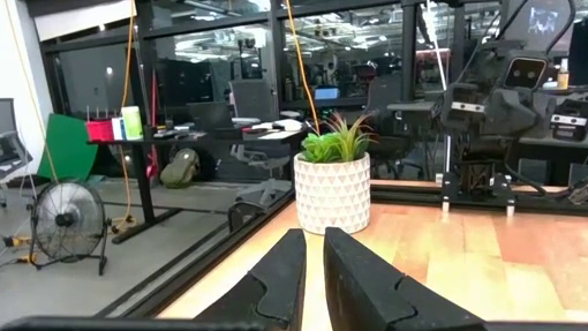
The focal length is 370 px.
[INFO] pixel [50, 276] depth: 2.1 metres
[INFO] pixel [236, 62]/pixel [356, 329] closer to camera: pixel [356, 329]
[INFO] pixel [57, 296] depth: 1.9 metres
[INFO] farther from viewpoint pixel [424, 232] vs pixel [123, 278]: pixel [123, 278]
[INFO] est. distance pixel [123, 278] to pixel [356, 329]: 2.3 metres
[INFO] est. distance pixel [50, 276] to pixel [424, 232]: 2.3 metres
